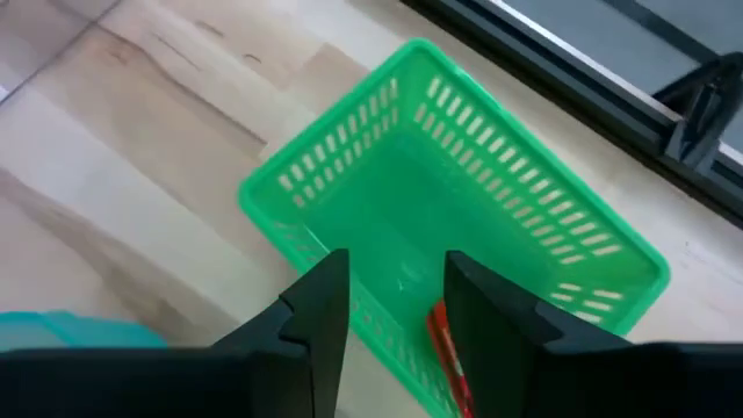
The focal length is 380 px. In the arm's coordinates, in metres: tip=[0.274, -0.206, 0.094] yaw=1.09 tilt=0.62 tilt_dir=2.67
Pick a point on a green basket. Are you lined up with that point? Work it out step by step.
Green basket: at (416, 175)
Where the gripper would land if it went straight down: (390, 287)
Error right in the image ≈ 0.016 m
Error up in the image ≈ 0.061 m
Image right, in the arm's axes = (cos(yaw), sin(yaw)) = (cos(1.09), sin(1.09)) = (0.462, 0.887)
Image up, in the arm's axes = (-sin(yaw), cos(yaw)) = (-0.887, 0.462)
Move = error right × image right + error up × image up = 0.016 × (0.462, 0.887) + 0.061 × (-0.887, 0.462) = (-0.047, 0.042) m
Goal = tip + move = (0.274, -0.206) + (-0.047, 0.042) = (0.227, -0.164) m
Length of the move = √((-0.047)² + 0.042²) = 0.063 m
Lined up (within 0.02 m)? 0.063 ≥ 0.02, so no
